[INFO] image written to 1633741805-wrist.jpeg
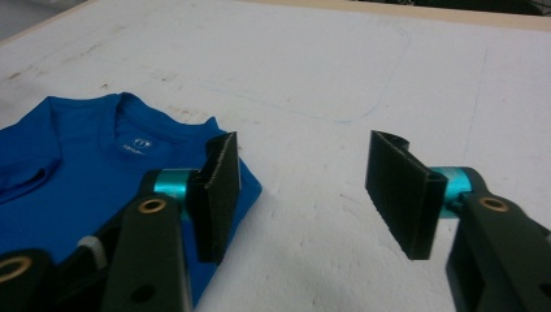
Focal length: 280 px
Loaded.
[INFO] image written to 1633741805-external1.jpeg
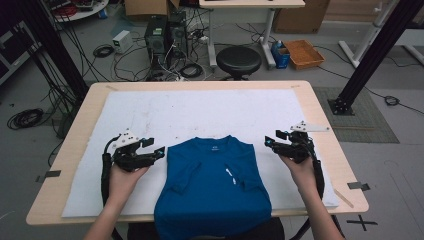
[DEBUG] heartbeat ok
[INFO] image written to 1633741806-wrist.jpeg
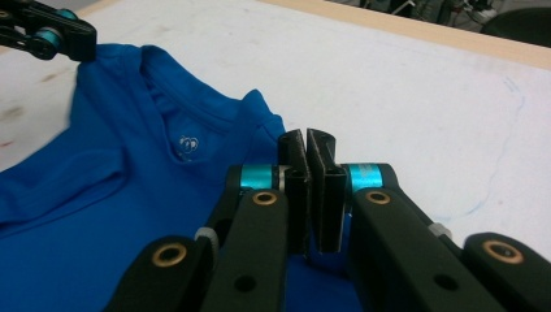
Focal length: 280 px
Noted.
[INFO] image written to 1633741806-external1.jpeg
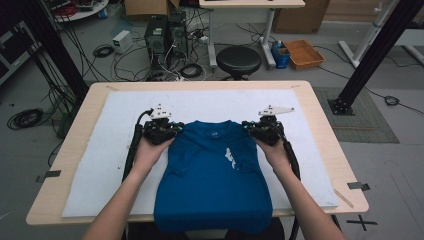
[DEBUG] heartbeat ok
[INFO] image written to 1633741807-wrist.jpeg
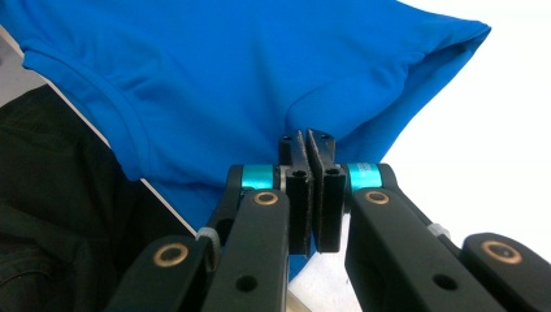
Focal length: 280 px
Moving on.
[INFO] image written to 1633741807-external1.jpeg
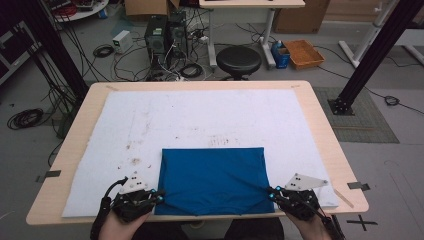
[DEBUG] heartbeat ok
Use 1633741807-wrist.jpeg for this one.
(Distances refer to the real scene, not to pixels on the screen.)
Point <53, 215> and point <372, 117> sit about 0.324 meters from each other.
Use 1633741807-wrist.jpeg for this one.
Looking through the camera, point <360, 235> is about 0.070 meters away.
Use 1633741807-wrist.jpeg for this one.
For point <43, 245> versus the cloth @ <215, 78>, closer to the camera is the cloth @ <215, 78>.
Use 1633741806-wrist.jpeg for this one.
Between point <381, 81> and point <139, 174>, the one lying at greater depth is point <381, 81>.
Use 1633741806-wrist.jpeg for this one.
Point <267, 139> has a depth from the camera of 0.149 meters.
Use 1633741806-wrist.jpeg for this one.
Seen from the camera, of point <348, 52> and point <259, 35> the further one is point <259, 35>.
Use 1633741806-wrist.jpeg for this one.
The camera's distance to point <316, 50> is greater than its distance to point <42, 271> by 0.140 meters.
